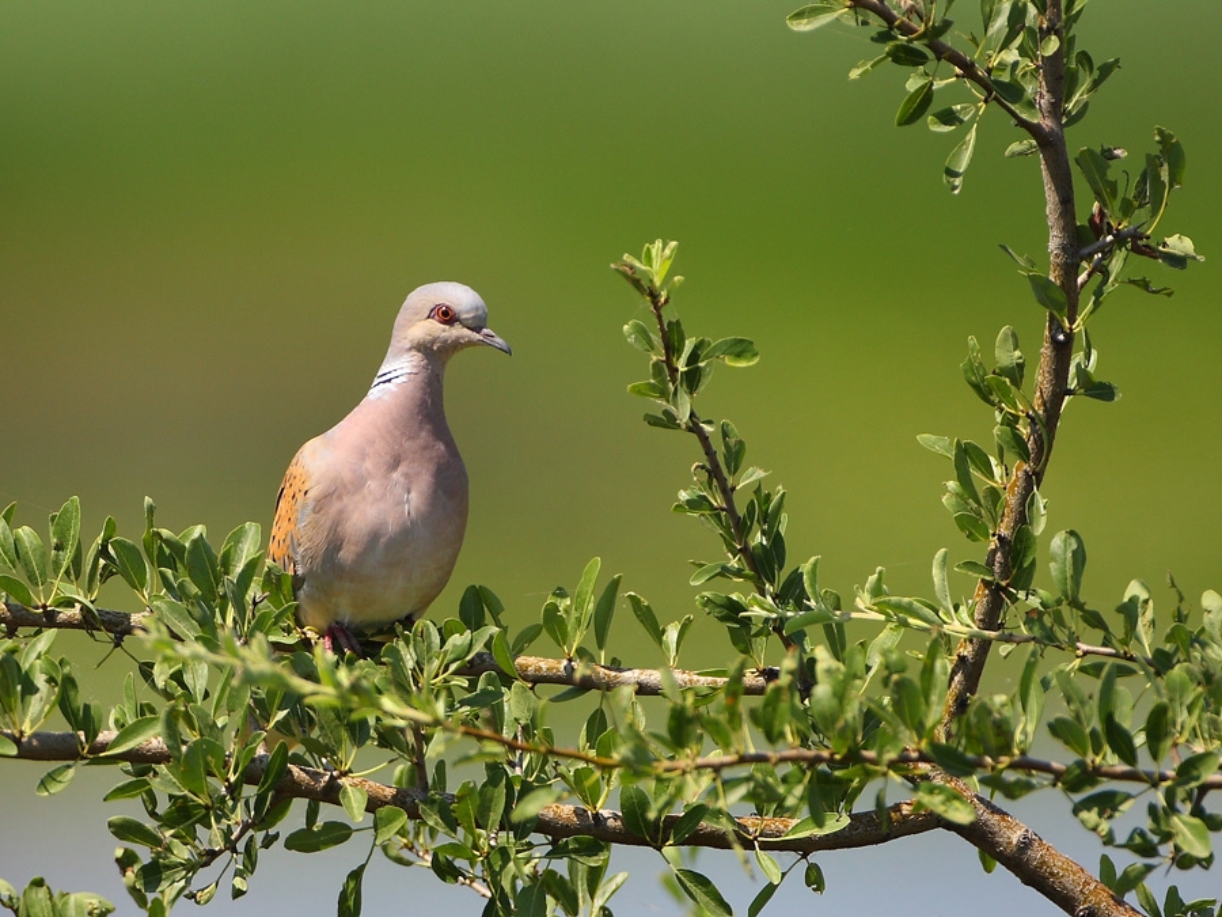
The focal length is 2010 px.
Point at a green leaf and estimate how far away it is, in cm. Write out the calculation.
Location: (581, 606)
Endpoints: (569, 654), (595, 557)
Span in pixels = √((595 − 569)² + (654 − 557)²) = 100 px
Physical span ≈ 4.5 cm
Depth = focal length × physical span / span in pixels = 2010 × 4.5 / 100 = 90.5 cm
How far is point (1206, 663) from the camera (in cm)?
77.0
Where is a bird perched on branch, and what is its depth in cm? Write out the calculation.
Location: (384, 481)
Endpoints: (327, 647), (452, 283)
Span in pixels = √((452 − 327)² + (647 − 283)²) = 385 px
Physical span ≈ 21.5 cm
Depth = focal length × physical span / span in pixels = 2010 × 21.5 / 385 = 112.2 cm
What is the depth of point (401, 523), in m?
1.106
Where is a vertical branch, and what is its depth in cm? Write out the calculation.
Location: (704, 440)
Endpoints: (646, 288), (761, 592)
Span in pixels = √((761 − 646)² + (592 − 288)²) = 325 px
Physical span ≈ 13.4 cm
Depth = focal length × physical span / span in pixels = 2010 × 13.4 / 325 = 82.9 cm
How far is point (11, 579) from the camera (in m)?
0.892
